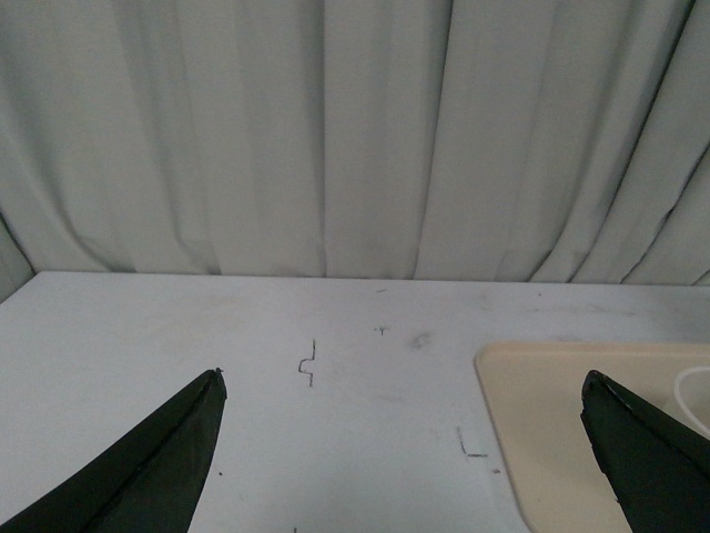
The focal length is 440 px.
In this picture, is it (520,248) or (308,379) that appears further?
(520,248)

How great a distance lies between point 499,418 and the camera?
406 mm

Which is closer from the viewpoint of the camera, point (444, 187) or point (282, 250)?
point (444, 187)

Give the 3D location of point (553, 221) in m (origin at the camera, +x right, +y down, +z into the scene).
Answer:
(0.246, -0.064, 0.547)

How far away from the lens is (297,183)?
1.674 feet

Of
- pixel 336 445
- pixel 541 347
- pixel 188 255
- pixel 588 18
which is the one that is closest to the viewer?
pixel 336 445

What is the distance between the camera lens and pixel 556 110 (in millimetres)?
466

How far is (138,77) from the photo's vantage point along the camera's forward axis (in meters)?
0.441

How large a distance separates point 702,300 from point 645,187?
20.3cm

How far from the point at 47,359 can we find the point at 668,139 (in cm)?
70.3

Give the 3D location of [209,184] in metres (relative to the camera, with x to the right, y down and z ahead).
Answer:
(-0.166, -0.101, 0.505)

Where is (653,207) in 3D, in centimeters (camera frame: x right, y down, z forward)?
(35.7, -7.8, 52.3)

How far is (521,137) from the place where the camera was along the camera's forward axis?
47.4cm

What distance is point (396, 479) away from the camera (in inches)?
13.84

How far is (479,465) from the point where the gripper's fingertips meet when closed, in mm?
309

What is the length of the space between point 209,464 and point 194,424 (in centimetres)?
1.4

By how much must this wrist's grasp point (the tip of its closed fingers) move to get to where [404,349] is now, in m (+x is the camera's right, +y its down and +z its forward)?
(0.046, 0.062, 0.386)

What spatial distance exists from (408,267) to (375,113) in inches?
8.33

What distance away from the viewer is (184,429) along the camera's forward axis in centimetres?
8.0

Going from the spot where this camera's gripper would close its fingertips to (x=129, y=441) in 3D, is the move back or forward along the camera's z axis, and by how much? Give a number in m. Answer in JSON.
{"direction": "back", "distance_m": 0.027}

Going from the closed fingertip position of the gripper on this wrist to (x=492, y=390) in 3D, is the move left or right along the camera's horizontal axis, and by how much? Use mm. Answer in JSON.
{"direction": "right", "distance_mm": 127}

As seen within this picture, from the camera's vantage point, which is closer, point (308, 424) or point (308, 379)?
point (308, 424)

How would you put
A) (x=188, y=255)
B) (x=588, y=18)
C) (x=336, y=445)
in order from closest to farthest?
(x=336, y=445) → (x=588, y=18) → (x=188, y=255)

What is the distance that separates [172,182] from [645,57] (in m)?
0.516

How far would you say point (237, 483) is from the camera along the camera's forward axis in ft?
1.133

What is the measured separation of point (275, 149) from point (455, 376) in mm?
308

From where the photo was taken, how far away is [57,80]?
446 millimetres
